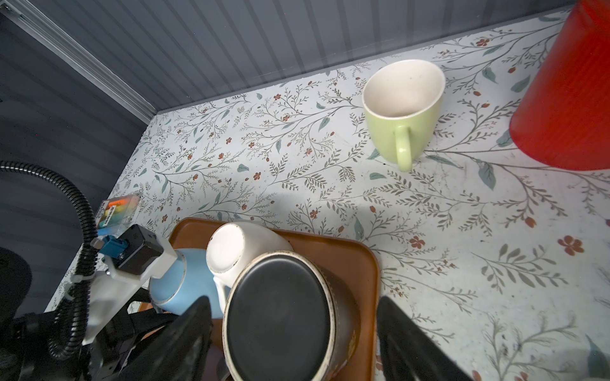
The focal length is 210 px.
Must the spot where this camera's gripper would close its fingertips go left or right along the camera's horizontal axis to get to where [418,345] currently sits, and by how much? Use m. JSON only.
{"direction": "right", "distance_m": 0.041}

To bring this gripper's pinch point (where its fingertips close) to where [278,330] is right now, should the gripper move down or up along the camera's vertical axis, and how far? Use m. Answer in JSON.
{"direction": "down", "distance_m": 0.056}

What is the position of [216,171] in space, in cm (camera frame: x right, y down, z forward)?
(-16.8, -2.8, 46.5)

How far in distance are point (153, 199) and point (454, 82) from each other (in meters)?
0.638

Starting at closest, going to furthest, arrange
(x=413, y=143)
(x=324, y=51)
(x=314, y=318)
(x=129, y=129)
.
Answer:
(x=314, y=318) < (x=413, y=143) < (x=324, y=51) < (x=129, y=129)

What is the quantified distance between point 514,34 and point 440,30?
10.7 cm

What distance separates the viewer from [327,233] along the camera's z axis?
0.305m

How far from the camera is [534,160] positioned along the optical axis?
24.3 centimetres

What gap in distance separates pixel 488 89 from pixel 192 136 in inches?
23.87

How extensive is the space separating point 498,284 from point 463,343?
0.208 feet

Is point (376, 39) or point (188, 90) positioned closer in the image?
point (376, 39)

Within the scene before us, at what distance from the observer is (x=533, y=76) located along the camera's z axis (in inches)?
11.10

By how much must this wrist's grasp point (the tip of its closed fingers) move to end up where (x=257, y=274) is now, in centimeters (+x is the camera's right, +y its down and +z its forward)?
(-3.2, 2.6, 10.1)

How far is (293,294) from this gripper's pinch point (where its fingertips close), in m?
0.088

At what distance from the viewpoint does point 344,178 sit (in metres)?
0.331

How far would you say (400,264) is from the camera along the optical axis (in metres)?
0.252

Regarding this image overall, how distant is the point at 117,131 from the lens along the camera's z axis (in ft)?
2.305

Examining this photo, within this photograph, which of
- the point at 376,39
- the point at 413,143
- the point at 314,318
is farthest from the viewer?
the point at 376,39

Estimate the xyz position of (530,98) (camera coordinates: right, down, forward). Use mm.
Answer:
(249, -85, 224)

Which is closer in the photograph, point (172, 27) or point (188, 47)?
point (172, 27)

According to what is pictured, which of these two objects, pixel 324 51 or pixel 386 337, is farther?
pixel 324 51

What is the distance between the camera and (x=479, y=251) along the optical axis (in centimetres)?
22.7

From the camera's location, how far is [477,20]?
364mm

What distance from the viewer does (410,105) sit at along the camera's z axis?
0.925ft

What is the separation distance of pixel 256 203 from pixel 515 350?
0.343 meters

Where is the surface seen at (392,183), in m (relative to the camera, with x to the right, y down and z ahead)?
(0.138, -0.003, 0.298)

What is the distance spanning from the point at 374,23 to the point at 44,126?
0.833m
